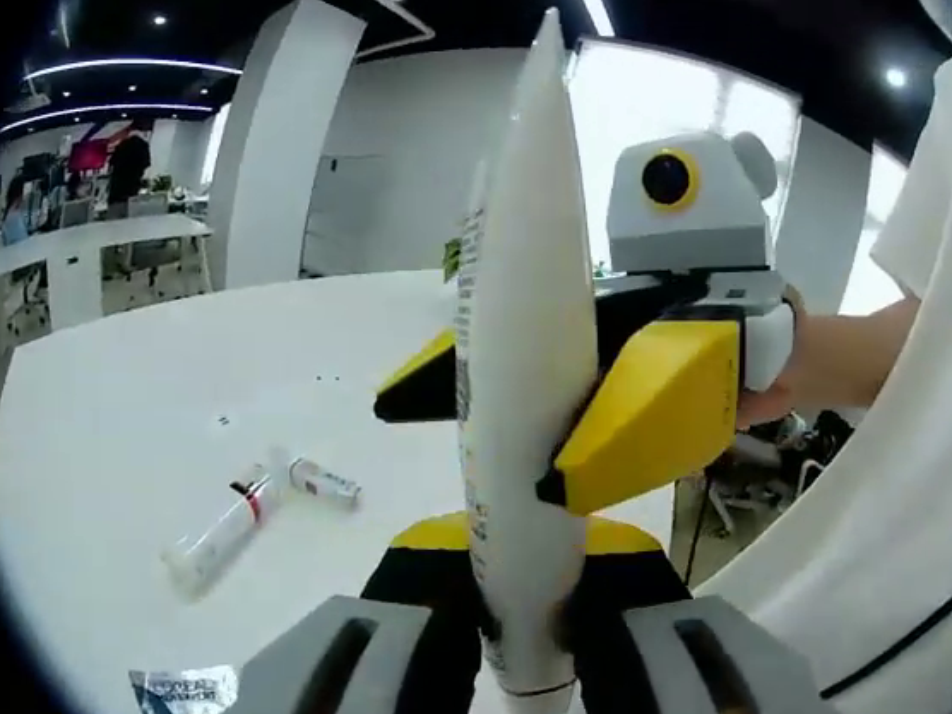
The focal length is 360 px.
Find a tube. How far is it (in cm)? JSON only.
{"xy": [524, 324], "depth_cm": 6.1}
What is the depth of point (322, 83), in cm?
179.9
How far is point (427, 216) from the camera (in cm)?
266.3
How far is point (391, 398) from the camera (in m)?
0.082
